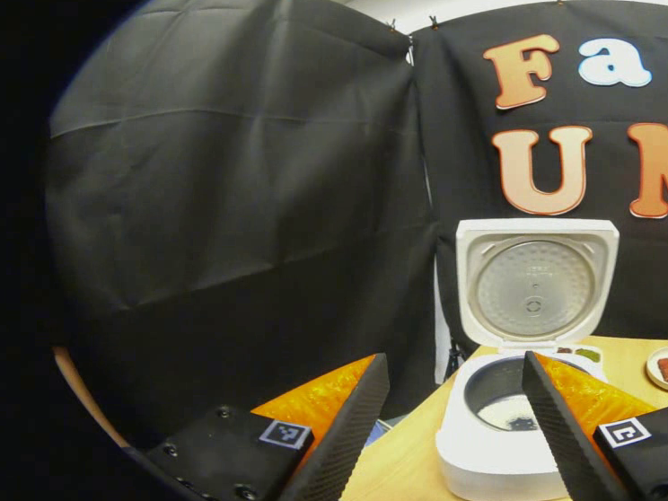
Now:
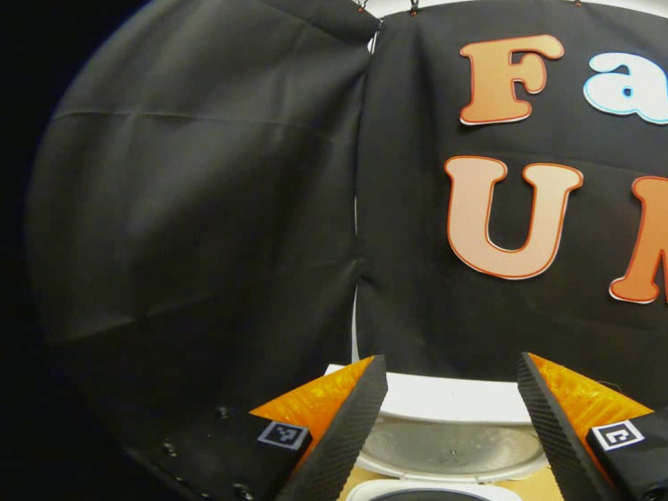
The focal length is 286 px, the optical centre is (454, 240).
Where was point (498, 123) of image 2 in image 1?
[525, 105]
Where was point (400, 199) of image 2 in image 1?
[463, 170]
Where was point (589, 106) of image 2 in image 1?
[586, 82]
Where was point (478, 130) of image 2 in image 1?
[511, 112]
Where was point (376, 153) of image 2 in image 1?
[437, 139]
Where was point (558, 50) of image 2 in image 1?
[554, 45]
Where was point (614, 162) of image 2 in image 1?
[613, 118]
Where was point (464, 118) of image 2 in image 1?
[499, 105]
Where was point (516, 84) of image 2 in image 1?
[531, 75]
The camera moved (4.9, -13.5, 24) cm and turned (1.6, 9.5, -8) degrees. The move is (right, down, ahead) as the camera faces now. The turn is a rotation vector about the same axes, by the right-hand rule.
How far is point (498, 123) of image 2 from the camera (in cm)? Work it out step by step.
In image 1: (525, 105)
Lens distortion: too large to triangulate
Estimated depth ~ 64.2 cm
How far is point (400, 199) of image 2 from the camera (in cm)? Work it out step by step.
In image 1: (463, 170)
Lens distortion: too large to triangulate
Estimated depth ~ 77.0 cm
